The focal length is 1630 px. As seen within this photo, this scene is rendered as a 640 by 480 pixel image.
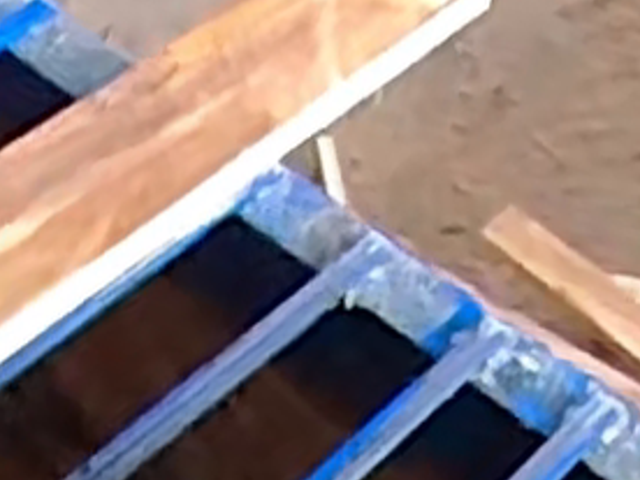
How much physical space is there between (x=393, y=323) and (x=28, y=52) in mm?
230

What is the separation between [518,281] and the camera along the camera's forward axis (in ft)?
6.131

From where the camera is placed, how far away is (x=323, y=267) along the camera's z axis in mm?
697

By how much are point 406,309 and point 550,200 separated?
4.610 feet

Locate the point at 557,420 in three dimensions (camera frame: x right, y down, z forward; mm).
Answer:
(95, 73, 654)

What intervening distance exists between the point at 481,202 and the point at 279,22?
50.27 inches

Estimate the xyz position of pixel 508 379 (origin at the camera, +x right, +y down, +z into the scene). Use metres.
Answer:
(0.077, 0.056, 0.661)

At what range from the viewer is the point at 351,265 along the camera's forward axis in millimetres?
693

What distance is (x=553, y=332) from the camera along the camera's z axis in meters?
1.879

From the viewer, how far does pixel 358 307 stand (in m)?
0.686

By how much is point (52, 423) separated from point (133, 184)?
1129 mm

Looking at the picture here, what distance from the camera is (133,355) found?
1234mm

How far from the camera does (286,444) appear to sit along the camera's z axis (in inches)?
42.48

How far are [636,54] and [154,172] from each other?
1634mm

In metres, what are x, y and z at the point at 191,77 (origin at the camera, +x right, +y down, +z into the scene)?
(-0.058, -0.074, 0.737)

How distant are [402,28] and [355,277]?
0.155 metres

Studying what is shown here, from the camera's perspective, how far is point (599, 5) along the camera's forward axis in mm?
2319

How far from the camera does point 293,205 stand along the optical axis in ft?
2.357
